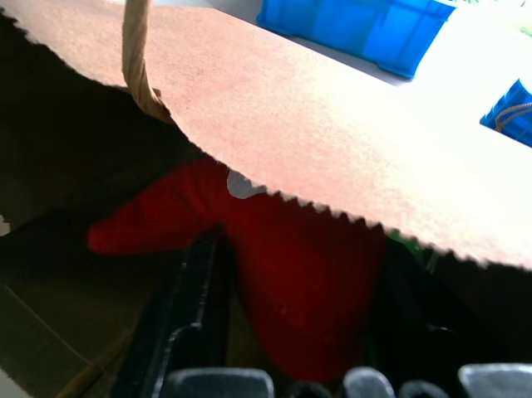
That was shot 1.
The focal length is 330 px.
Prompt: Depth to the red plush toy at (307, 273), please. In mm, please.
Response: 74

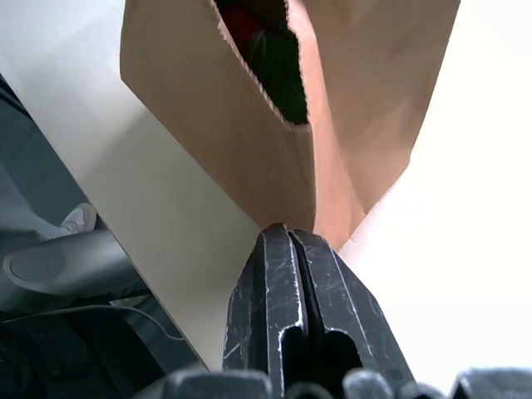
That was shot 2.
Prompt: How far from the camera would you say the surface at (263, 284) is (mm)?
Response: 64

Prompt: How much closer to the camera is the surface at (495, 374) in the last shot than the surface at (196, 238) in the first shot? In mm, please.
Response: 33

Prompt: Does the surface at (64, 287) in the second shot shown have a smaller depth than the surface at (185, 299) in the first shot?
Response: No

